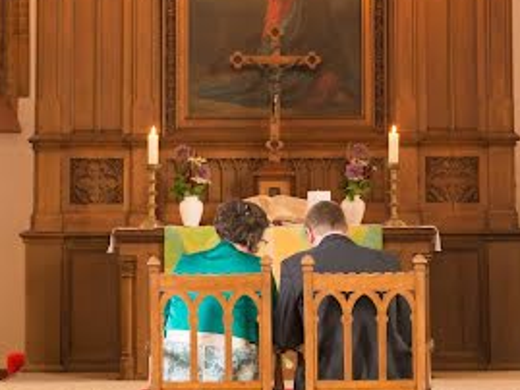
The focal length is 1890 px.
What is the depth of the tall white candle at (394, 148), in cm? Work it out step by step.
Opposite edges: (393, 124), (393, 166)
Real size ~ 32.3 cm
Size in the image = 166 - 124 = 42 px
Distance = focal length * real size / size in the image = 1890 * 32.3 / 42 = 1453.5 cm
